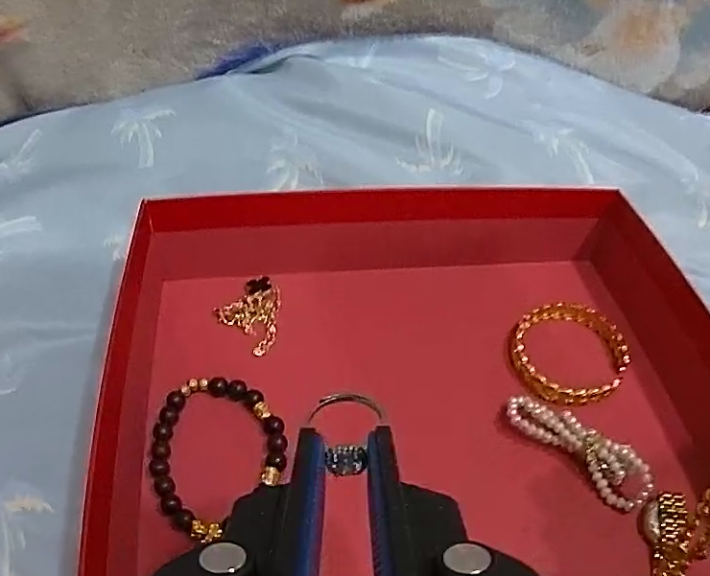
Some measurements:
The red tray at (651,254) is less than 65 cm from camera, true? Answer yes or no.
Yes
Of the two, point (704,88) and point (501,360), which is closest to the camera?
point (501,360)
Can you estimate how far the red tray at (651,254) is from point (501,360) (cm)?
9.2
